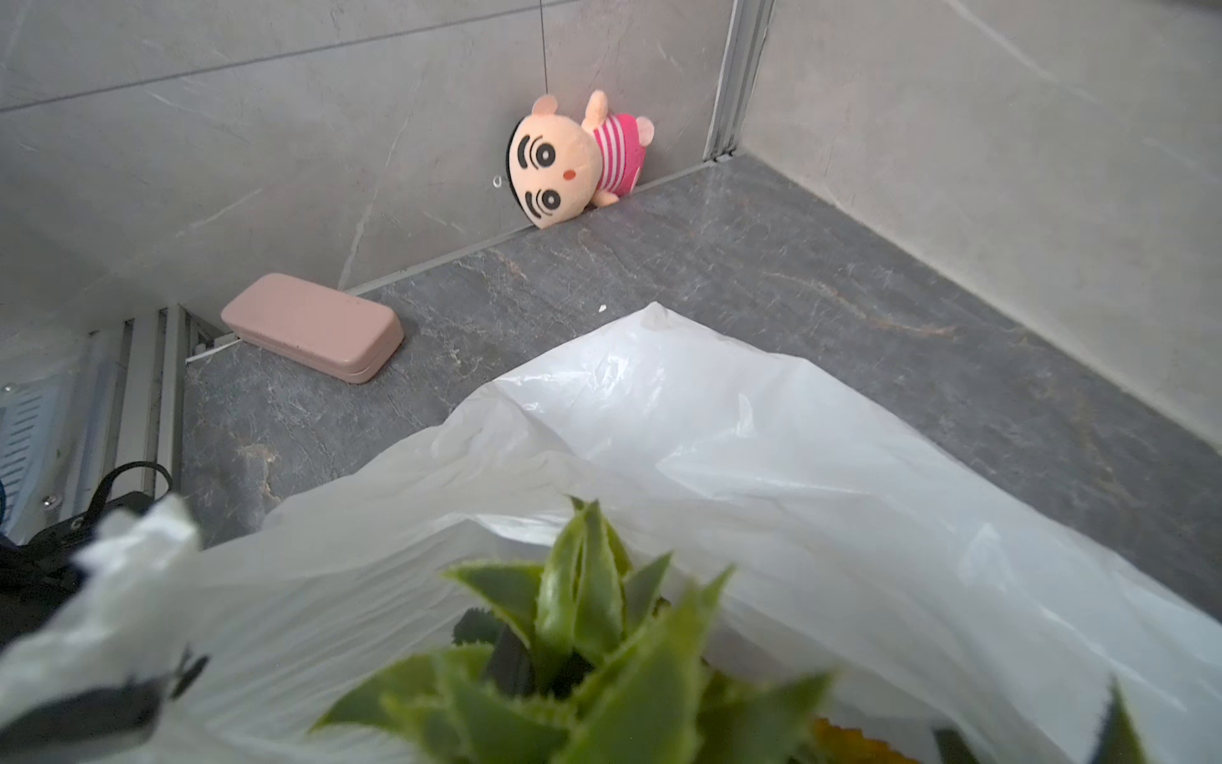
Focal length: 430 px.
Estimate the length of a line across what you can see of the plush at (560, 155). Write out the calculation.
Real span: about 18.9 cm
Endpoints: (508, 175), (651, 122)
Apparent span = sqrt((651 - 508)^2 + (175 - 122)^2) = 153 px
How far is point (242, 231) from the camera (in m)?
0.434
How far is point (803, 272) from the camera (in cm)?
45.1
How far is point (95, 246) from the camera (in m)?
0.387
